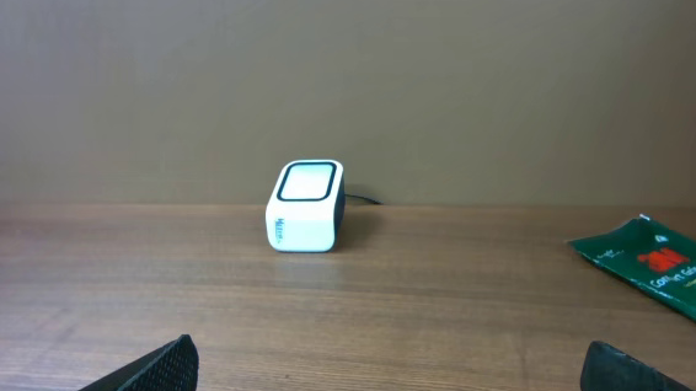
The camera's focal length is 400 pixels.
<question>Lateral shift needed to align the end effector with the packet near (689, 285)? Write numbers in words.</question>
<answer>Right thirty centimetres.</answer>
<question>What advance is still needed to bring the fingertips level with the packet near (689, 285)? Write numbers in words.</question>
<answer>Twenty-seven centimetres.</answer>
